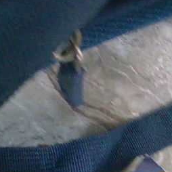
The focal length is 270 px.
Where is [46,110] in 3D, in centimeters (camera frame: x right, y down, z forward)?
(-2.5, 1.5, 16.5)

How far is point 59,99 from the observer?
6.64 inches

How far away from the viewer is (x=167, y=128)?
172 mm

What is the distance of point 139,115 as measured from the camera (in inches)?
6.87

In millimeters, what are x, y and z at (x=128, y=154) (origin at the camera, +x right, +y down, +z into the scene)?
(26, 41, 161)

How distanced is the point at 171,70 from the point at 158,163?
0.068 meters

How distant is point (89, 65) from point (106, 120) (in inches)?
1.59

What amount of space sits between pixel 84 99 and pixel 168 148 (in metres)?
0.062

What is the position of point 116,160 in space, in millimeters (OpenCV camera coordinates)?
(18, 44, 158)

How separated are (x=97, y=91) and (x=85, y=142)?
36 millimetres

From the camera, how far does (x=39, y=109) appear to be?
0.537 feet

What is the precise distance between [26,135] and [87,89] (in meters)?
0.049

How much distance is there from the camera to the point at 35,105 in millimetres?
165

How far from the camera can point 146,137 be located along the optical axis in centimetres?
16.8

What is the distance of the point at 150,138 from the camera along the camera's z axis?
0.550ft

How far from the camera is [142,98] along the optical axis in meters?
0.180

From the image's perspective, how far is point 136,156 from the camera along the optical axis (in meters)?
0.161

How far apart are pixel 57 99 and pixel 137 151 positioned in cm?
5.9
